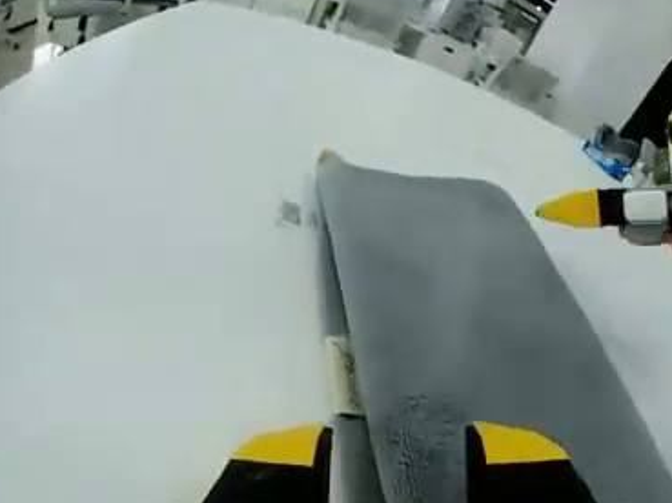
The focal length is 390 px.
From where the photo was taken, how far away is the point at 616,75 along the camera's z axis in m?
2.463

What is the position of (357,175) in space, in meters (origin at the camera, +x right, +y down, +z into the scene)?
(0.015, -0.056, 0.286)

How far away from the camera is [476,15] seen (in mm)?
2924

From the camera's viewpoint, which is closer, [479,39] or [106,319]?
[106,319]

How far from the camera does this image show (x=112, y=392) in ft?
0.415

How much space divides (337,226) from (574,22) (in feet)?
13.067

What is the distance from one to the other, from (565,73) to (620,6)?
88.2 centimetres

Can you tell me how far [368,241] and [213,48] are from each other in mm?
440

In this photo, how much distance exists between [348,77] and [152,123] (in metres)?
0.365

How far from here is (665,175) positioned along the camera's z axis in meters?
0.634

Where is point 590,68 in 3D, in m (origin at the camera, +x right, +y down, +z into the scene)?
(2.090, -1.604, 2.492)

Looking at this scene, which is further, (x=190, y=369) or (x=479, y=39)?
(x=479, y=39)

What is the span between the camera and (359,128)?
15.87 inches

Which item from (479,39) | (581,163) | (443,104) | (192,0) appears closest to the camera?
(443,104)

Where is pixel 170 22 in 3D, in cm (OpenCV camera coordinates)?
(-31.5, -39.3, 55.3)

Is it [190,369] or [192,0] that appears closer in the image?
[190,369]

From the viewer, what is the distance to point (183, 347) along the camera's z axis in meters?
0.154

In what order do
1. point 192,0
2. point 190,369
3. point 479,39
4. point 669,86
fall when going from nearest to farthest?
point 190,369, point 669,86, point 192,0, point 479,39

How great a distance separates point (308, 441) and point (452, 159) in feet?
1.284

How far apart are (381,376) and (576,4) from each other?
4251 mm

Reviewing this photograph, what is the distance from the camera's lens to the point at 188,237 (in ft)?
0.667

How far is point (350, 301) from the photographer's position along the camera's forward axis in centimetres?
18.6

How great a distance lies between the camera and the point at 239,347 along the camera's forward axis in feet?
0.538
